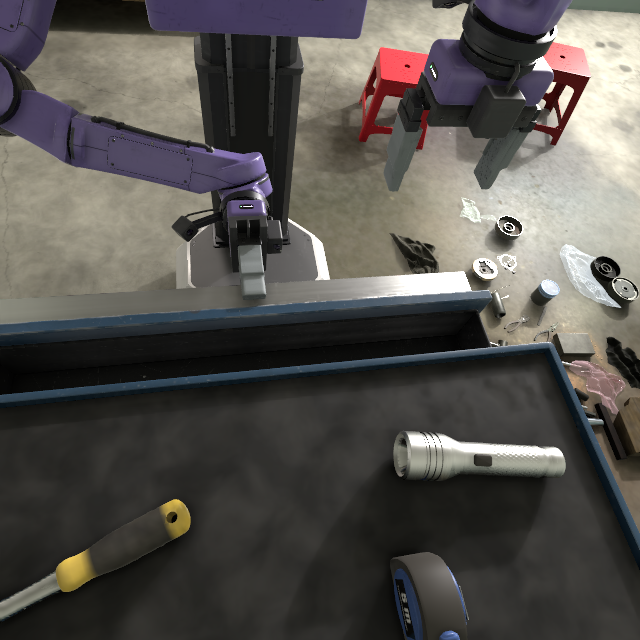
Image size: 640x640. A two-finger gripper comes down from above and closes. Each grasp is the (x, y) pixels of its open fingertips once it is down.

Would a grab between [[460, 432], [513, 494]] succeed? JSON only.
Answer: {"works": true}

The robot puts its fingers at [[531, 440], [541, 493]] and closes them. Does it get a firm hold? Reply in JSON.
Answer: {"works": false, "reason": "off_balance"}

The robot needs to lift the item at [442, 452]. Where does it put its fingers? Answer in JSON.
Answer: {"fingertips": [[471, 435], [480, 489]]}

